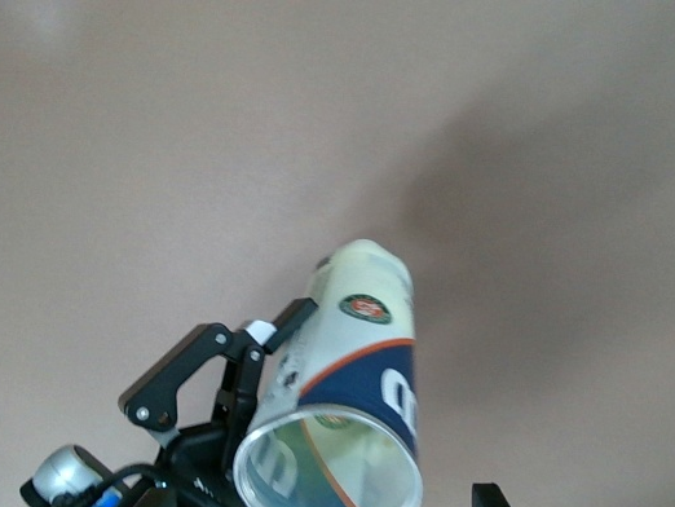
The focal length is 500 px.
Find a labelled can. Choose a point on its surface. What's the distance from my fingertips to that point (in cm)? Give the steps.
Where the fingertips would meet: pixel (325, 494), depth ≈ 16.4 cm
Labelled can: pixel (325, 471), depth ≈ 20.9 cm
Forward = object depth - fingertip depth = 20.9 - 16.4 = 4.5 cm
Right of the fingertips ≈ -0.3 cm
Down from the fingertips ≈ 0.7 cm
Straight-line distance = sqrt(forward^2 + right^2 + down^2) = sqrt(4.5^2 + (-0.3)^2 + 0.7^2) = 4.6 cm
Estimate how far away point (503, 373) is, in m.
0.49
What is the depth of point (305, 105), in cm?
40.9
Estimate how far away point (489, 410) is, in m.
0.51
